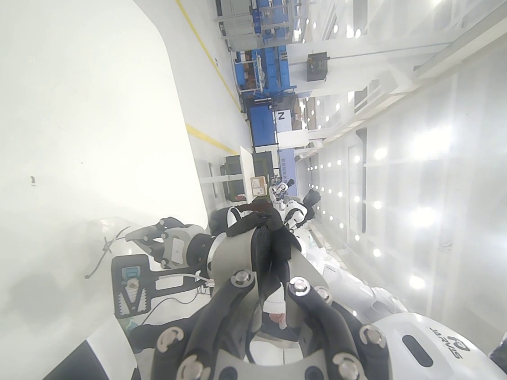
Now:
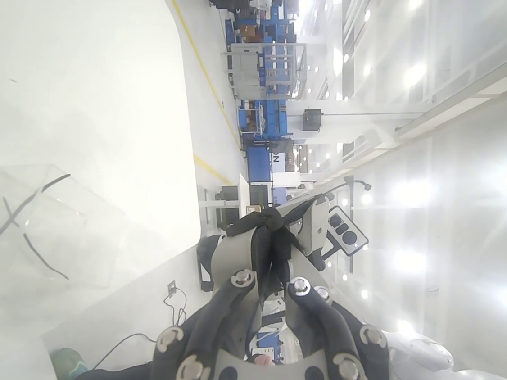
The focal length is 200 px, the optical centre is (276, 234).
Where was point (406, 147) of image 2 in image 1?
[427, 88]
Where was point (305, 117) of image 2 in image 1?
[309, 64]
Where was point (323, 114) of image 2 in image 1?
[329, 58]
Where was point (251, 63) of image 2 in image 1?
[243, 5]
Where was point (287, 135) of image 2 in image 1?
[291, 88]
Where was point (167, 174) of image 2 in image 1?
[171, 181]
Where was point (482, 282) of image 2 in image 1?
[497, 234]
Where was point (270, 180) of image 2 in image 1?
[276, 142]
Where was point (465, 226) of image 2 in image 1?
[486, 176]
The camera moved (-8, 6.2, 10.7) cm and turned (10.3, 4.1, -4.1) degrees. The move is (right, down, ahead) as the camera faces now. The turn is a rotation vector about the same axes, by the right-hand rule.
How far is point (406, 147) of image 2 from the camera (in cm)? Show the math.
Same point in image 1: (427, 88)
Lens distortion: small
Corrected for the turn = (427, 88) rotated by (-10.3, -4.1, 4.1) degrees = (400, 151)
Parallax in x = 400 - 406 = -6 px, too small to triangulate
Depth by eye ≈ 461.8 cm
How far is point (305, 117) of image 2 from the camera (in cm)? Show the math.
Same point in image 1: (309, 64)
Lens distortion: small
Corrected for the turn = (309, 64) rotated by (-10.3, -4.1, 4.1) degrees = (301, 121)
Parallax in x = 301 - 305 = -4 px, too small to triangulate
Depth by eye ≈ 537.6 cm
